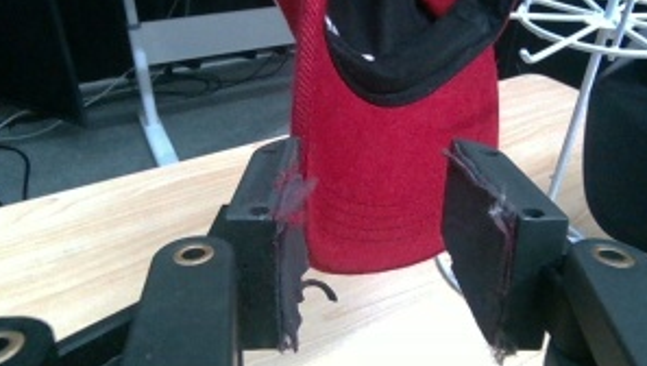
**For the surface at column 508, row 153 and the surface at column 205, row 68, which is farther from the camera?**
the surface at column 205, row 68

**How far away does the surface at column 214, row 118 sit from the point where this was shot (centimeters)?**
184 centimetres

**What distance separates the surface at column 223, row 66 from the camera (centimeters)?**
226 centimetres

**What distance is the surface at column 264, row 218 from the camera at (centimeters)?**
7 centimetres

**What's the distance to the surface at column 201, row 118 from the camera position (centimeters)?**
184 centimetres

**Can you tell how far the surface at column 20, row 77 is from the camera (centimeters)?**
153 centimetres

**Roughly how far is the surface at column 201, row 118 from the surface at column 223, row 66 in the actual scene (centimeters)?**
52 centimetres

